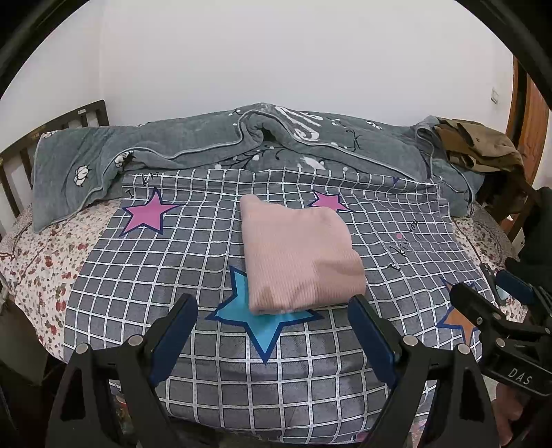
Looking at this photo, is the spot at (358,99) farther from the camera than the spot at (262,316)? Answer yes or no.
Answer:
yes
The spot at (103,304) and the spot at (206,95): which one is nearer to the camera?
Answer:
the spot at (103,304)
How far is the spot at (403,204) from where the picture was taken?
Answer:
about 23.4 inches
